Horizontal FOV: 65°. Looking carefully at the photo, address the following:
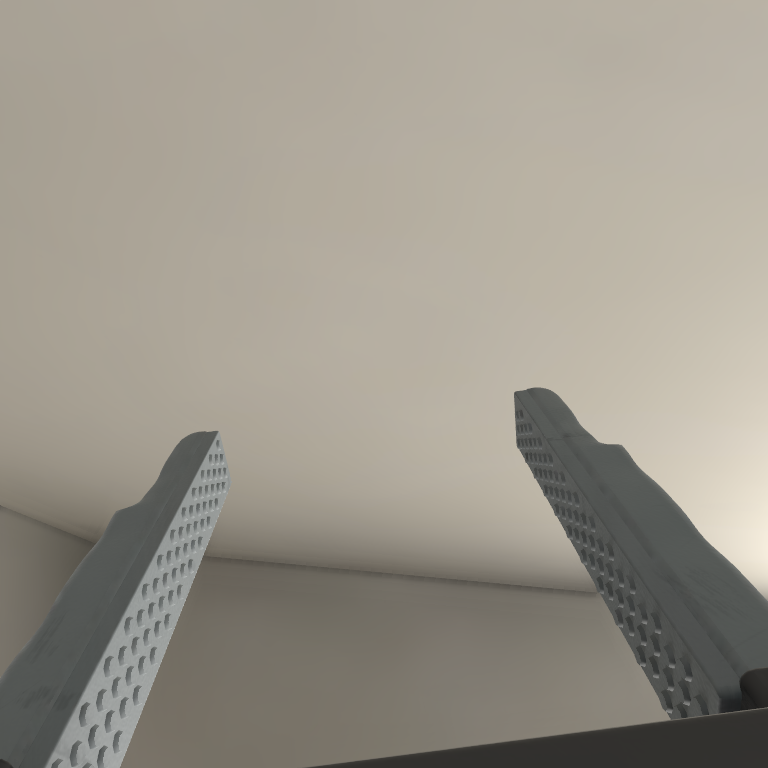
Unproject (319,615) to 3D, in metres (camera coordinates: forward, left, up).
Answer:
(1.641, 0.177, -0.634)

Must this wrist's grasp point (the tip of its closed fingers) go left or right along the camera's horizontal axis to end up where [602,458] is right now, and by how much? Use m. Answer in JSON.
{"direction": "right", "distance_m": 0.049}

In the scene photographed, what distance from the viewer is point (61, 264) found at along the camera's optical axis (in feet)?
1.997

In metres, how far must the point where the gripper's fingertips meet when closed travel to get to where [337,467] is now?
0.826

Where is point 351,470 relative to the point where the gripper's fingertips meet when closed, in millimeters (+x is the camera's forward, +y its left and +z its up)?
(815, 49, -127)

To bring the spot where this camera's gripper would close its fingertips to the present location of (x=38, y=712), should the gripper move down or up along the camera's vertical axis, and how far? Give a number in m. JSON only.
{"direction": "down", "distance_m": 0.029}

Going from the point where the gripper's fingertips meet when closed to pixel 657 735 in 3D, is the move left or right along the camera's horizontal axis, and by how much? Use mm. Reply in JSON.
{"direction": "right", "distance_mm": 29}

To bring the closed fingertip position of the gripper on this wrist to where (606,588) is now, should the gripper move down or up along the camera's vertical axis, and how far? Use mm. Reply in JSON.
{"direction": "down", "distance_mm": 21}

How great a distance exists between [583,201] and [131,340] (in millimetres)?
543

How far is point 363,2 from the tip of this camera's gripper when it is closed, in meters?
0.280

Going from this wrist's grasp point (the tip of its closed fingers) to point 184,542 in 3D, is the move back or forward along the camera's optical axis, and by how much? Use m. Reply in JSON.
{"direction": "back", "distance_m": 0.040}

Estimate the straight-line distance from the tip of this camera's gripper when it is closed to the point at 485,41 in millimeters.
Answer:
277

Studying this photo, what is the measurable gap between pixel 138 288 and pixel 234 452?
440mm

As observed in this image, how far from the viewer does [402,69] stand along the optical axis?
0.362 meters

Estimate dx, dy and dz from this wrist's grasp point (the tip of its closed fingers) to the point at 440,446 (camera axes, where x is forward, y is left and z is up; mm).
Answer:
(668, -83, -72)

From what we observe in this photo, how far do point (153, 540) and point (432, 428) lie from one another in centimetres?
68.3

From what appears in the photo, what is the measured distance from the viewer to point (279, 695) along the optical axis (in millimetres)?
1569

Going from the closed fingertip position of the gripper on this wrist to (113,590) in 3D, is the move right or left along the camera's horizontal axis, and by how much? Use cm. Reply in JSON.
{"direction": "left", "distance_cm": 4.2}

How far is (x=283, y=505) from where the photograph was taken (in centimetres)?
123.3

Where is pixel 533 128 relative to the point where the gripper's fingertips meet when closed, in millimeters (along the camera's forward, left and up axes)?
(213, -99, 177)
